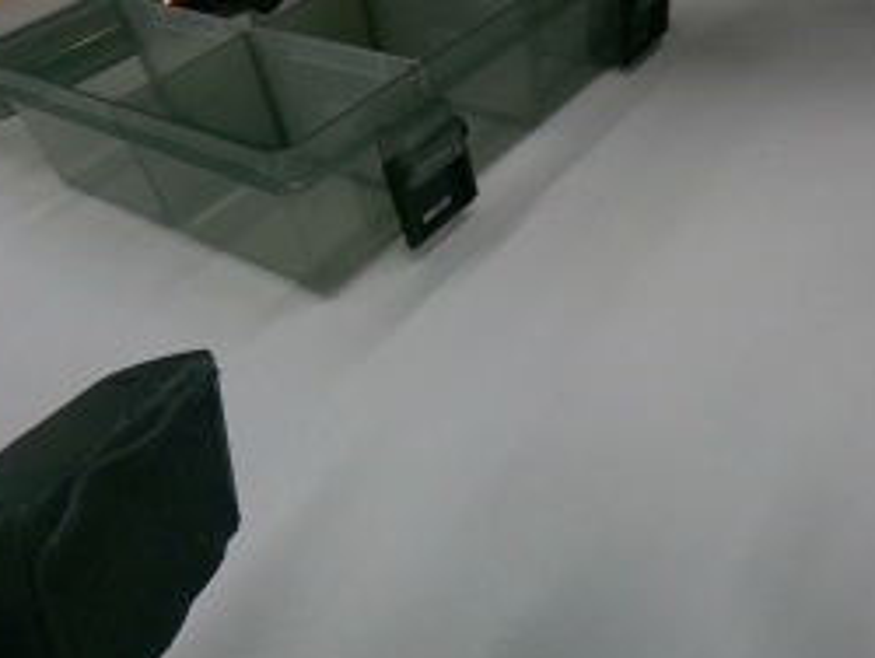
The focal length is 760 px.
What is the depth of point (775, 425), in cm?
15.8
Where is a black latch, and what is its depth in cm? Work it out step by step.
Location: (425, 148)
Edge pixels: (420, 109), (438, 230)
Apparent span = sqrt((438 - 420)**2 + (230 - 109)**2) = 122 px
True span ~ 3.1 cm
Depth = focal length * true span / apparent span = 760 * 3.1 / 122 = 19.3 cm
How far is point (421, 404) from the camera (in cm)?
17.1
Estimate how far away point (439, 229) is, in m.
0.205
